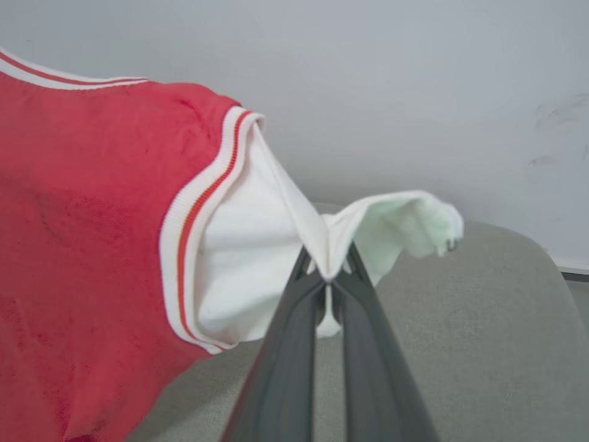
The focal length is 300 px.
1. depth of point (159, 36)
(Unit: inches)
about 17.1 inches
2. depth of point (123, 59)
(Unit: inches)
about 18.6 inches
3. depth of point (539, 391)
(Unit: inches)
about 10.9 inches
